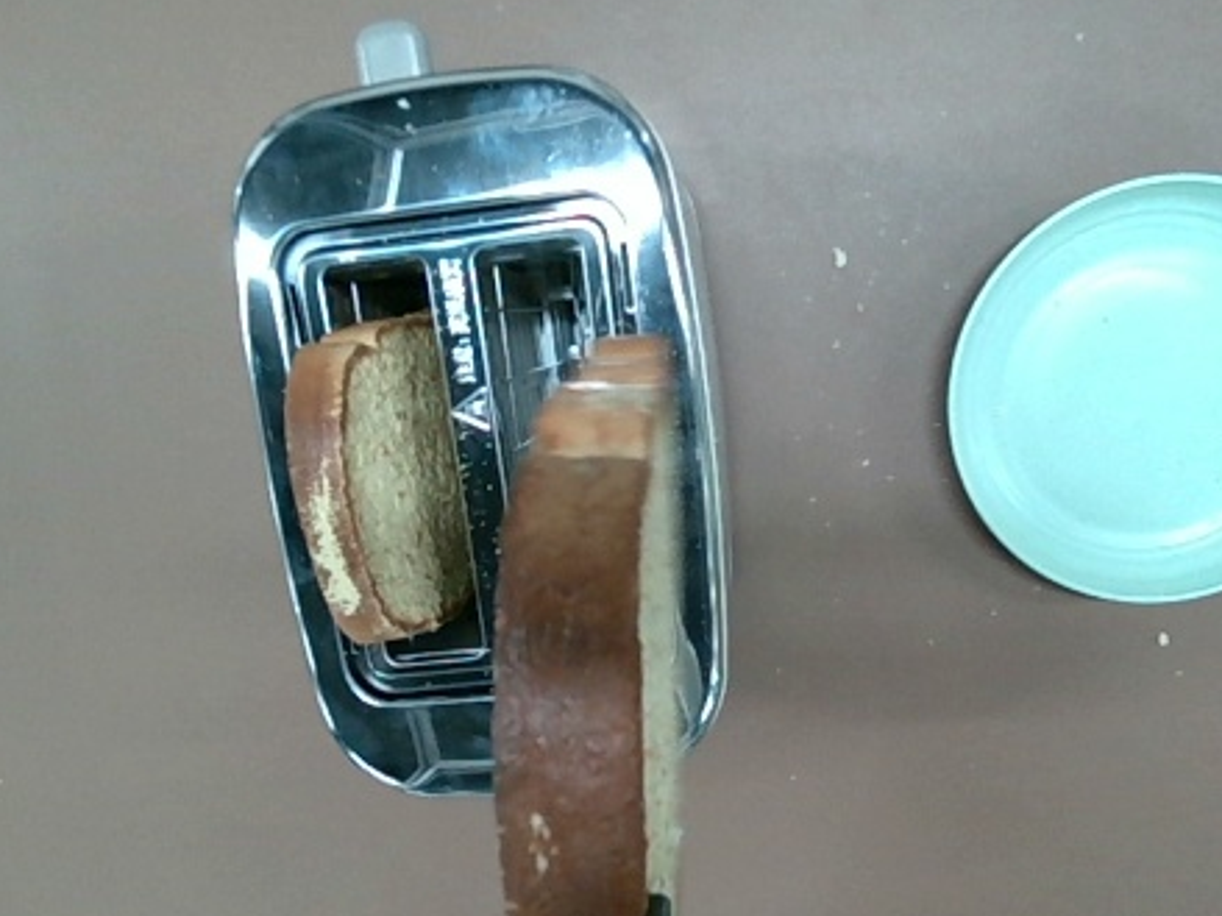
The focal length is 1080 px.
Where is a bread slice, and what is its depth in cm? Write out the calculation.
Pixel: (368, 430)
Edge pixels: (351, 326), (400, 636)
Apparent size = √((400 - 351)² + (636 - 326)²) = 314 px
Real size ≈ 10.2 cm
Distance from the camera = focal length × real size / apparent size = 1080 × 10.2 / 314 = 35.1 cm
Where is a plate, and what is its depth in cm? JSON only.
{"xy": [1167, 380], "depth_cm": 51.6}
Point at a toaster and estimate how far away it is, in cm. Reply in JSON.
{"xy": [513, 201], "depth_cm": 34.3}
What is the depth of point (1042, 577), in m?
0.546
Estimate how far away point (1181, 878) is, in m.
0.577
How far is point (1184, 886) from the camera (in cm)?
57.8
